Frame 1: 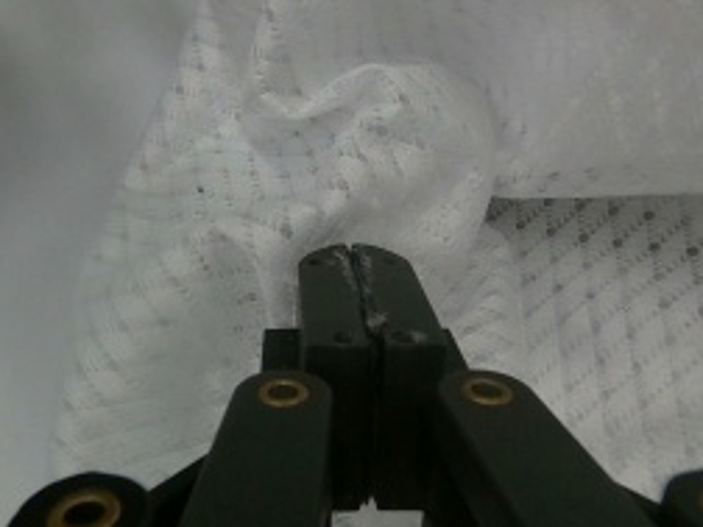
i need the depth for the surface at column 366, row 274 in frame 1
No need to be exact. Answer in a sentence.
Along the camera's viewing axis, the surface at column 366, row 274 in frame 1 is 10 cm out.
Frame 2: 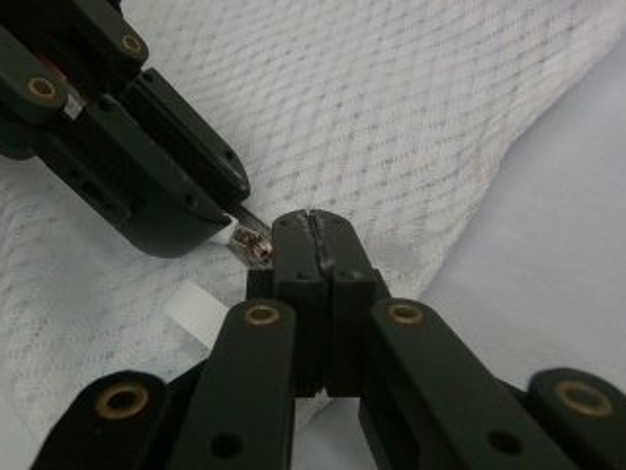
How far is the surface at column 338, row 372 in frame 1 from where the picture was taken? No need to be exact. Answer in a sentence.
The surface at column 338, row 372 in frame 1 lies at roughly 8 cm from the camera.
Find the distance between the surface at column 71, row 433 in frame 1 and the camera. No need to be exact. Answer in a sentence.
The camera is separated from the surface at column 71, row 433 in frame 1 by 14 cm.
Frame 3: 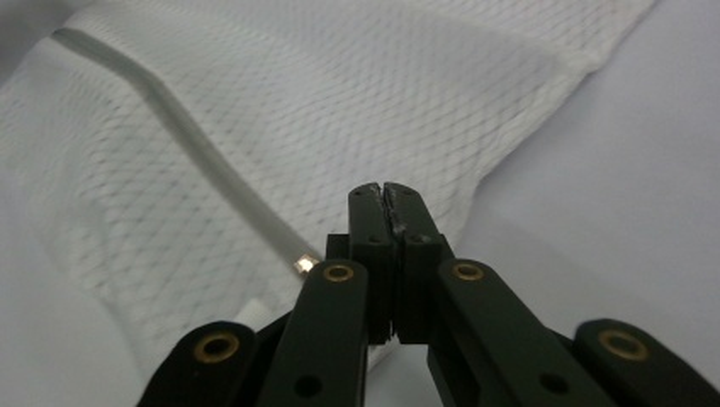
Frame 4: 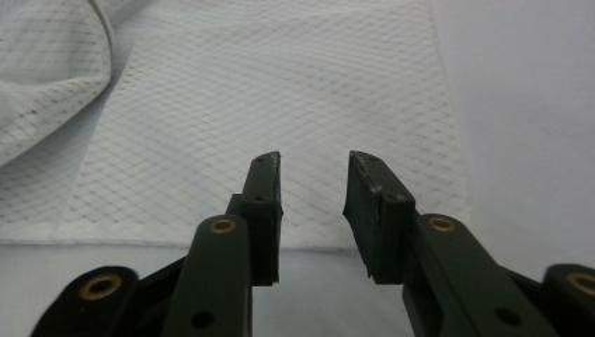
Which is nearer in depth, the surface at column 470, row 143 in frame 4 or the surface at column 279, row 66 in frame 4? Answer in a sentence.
Of the surface at column 470, row 143 in frame 4 and the surface at column 279, row 66 in frame 4, nearest the camera position is the surface at column 470, row 143 in frame 4.
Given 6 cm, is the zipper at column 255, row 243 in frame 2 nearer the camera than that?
no
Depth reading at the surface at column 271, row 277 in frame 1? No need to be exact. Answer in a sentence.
The camera's distance to the surface at column 271, row 277 in frame 1 comes out to 13 cm.
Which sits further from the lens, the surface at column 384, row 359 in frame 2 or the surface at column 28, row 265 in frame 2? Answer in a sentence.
Of the surface at column 28, row 265 in frame 2 and the surface at column 384, row 359 in frame 2, the camera is farther from the surface at column 28, row 265 in frame 2.
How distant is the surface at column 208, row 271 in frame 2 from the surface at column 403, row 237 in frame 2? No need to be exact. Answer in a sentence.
The estimated distance from the surface at column 208, row 271 in frame 2 to the surface at column 403, row 237 in frame 2 is 6 cm.
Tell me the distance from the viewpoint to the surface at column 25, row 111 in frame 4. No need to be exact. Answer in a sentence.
The distance between the lens and the surface at column 25, row 111 in frame 4 is 18 cm.
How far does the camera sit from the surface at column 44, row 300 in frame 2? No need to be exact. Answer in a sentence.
The z-distance from the camera to the surface at column 44, row 300 in frame 2 is 12 cm.
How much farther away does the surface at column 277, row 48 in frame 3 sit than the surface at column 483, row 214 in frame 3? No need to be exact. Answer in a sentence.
From the viewpoint, the surface at column 277, row 48 in frame 3 is farther than the surface at column 483, row 214 in frame 3 by approximately 7 cm.
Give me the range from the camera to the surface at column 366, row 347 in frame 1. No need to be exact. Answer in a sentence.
The surface at column 366, row 347 in frame 1 has a depth from the camera of 8 cm.
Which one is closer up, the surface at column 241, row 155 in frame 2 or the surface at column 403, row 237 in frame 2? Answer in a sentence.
From the camera's viewpoint, the closer of the surface at column 241, row 155 in frame 2 and the surface at column 403, row 237 in frame 2 is the surface at column 403, row 237 in frame 2.
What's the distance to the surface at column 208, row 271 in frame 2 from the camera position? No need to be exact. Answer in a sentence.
Looking through the camera, the surface at column 208, row 271 in frame 2 is about 12 cm away.
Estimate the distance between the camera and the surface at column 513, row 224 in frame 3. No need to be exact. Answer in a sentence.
The surface at column 513, row 224 in frame 3 lies at roughly 14 cm from the camera.
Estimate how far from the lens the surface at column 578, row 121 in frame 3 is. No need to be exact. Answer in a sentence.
Along the camera's viewing axis, the surface at column 578, row 121 in frame 3 is 15 cm out.
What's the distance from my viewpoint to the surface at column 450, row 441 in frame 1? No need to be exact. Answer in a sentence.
From where the picture was taken, the surface at column 450, row 441 in frame 1 is about 7 cm away.
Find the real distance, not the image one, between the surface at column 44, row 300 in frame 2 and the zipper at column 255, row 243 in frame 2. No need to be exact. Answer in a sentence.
The 3D distance between the surface at column 44, row 300 in frame 2 and the zipper at column 255, row 243 in frame 2 comes to 7 cm.
